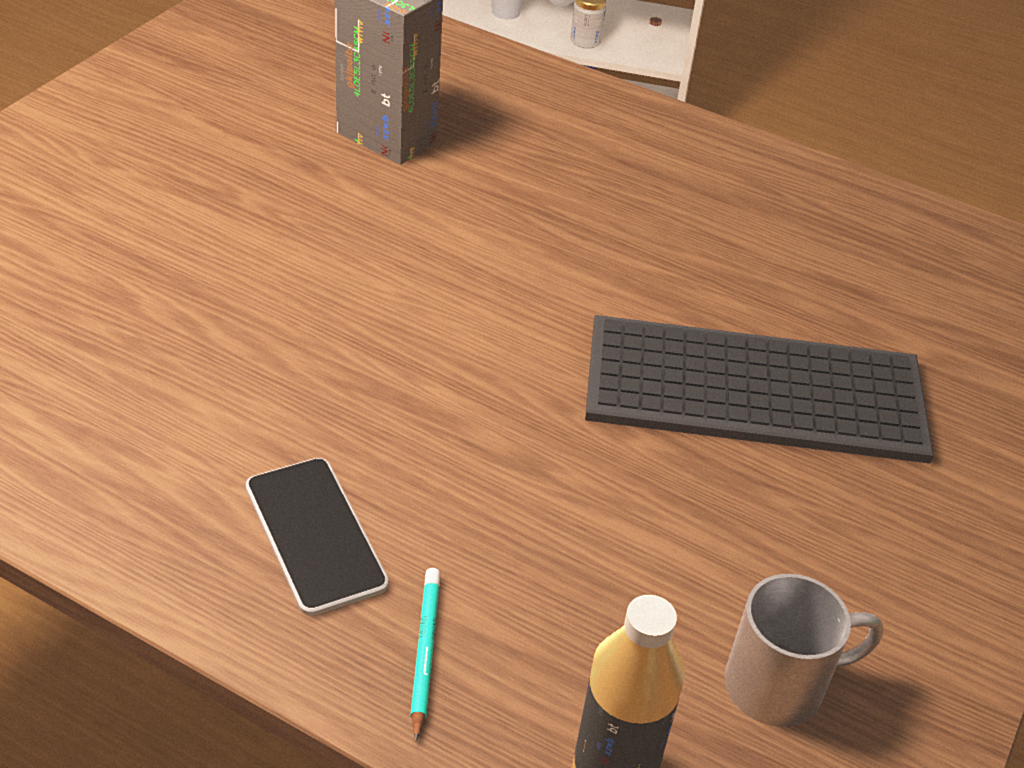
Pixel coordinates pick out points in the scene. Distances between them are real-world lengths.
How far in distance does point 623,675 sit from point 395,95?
2.471 ft

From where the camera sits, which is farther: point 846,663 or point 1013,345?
point 1013,345

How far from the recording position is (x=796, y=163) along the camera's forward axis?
4.972 ft

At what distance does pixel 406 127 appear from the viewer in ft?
4.694

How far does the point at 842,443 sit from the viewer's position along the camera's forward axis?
1.189 meters

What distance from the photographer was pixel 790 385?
123.5 centimetres

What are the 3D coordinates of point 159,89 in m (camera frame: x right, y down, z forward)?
(-0.389, -0.325, 1.526)

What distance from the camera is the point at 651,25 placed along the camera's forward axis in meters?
2.883

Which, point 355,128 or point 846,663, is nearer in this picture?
point 846,663

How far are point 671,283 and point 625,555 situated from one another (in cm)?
35.0

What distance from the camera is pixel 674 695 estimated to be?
85.6 centimetres

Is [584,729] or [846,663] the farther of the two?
[846,663]

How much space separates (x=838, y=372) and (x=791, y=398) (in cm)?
5.9

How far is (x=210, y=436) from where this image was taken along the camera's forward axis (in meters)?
1.156

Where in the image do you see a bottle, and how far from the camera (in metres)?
(632,691), 0.846 metres

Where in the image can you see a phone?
(316,536)

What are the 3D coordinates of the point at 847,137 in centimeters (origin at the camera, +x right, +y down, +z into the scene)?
(73.3, -53.8, 301.5)

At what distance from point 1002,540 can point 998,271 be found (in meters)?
0.370

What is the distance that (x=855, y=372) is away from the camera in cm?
124.9
